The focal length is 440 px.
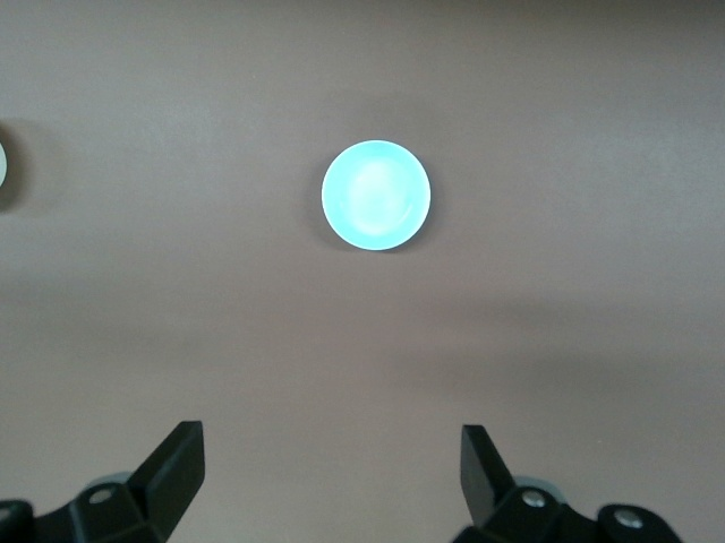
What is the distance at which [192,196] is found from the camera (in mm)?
536

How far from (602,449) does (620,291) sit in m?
0.215

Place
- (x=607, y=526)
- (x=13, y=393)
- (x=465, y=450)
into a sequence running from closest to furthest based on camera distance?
(x=607, y=526) → (x=465, y=450) → (x=13, y=393)

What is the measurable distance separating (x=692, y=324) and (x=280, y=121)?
0.569m

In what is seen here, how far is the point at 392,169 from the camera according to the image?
0.514 metres

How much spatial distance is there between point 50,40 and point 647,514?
682 mm

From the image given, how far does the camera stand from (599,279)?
0.540m

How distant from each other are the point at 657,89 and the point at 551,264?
0.761 ft

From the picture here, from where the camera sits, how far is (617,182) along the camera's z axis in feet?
1.707

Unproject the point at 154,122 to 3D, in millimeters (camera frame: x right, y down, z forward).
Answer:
(-253, -181, 523)

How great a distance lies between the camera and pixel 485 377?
1.851 ft

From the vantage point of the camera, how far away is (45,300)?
1.844 feet

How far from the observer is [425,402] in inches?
22.51

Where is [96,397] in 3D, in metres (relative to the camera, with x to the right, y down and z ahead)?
(-0.360, 0.167, 0.583)

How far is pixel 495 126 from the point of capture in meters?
0.514

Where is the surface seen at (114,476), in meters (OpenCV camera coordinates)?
(-0.347, 0.283, 0.601)

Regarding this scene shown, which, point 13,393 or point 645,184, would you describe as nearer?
point 645,184

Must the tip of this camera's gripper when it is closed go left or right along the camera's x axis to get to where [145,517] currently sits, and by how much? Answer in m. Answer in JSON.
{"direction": "left", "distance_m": 0.046}

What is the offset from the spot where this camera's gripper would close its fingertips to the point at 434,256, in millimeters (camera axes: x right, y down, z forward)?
(96, -81, 377)

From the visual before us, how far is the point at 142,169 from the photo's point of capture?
532mm

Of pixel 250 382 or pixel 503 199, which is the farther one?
pixel 250 382

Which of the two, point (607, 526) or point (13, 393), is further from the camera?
point (13, 393)

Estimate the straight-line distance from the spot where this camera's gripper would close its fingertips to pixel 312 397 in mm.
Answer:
428

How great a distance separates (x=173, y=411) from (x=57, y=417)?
16.3 centimetres

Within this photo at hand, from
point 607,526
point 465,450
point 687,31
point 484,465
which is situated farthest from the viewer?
point 687,31

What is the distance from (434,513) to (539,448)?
0.553ft

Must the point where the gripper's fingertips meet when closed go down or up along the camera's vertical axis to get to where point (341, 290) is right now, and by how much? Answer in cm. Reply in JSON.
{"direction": "up", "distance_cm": 3.9}
